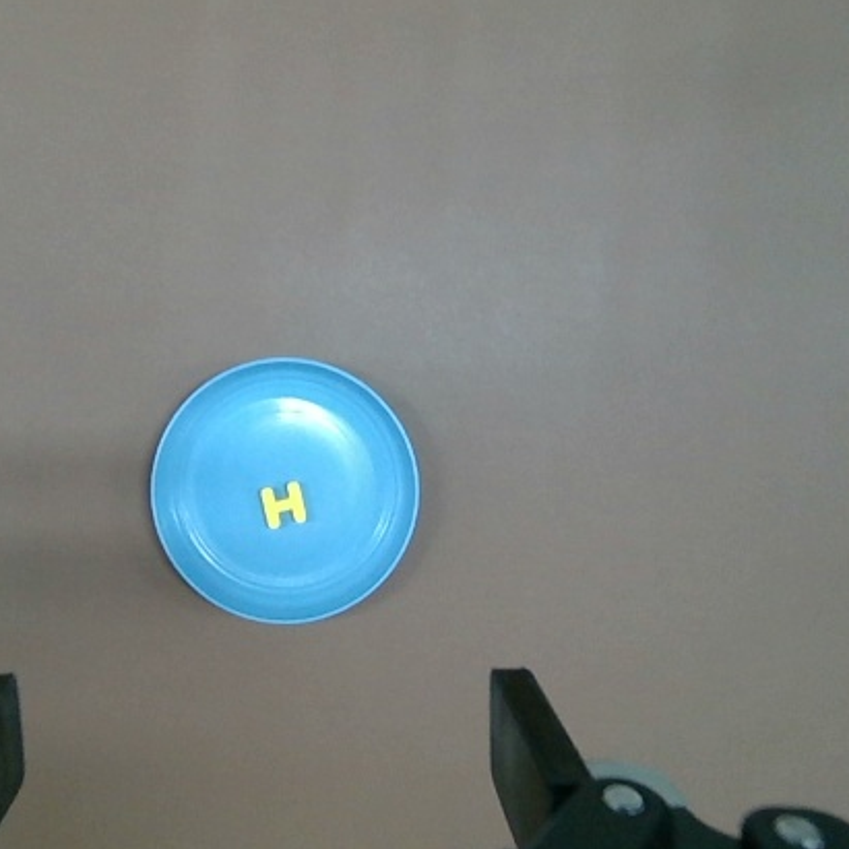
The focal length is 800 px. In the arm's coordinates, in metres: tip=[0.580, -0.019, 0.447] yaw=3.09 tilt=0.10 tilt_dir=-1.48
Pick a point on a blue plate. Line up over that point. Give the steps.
Blue plate: pixel (286, 482)
Spot straight below the gripper: (299, 461)
Offset right in the picture ≈ -0.010 m
Offset up in the picture ≈ -0.016 m
Picture right, in the arm's axes = (cos(yaw), sin(yaw)) = (cos(3.09), sin(3.09)) = (-0.999, 0.052)
Picture up, in the arm's axes = (-sin(yaw), cos(yaw)) = (-0.052, -0.999)
Move = offset right × picture right + offset up × picture up = -0.010 × (-0.999, 0.052) + (-0.016) × (-0.052, -0.999) = (0.011, 0.015) m
Target = tip + move = (0.580, -0.019) + (0.011, 0.015) = (0.591, -0.004) m
Length of the move = √(0.011² + 0.015²) = 0.019 m
Lined up to begin with (within 0.02 m)? 0.019 < 0.02, so yes
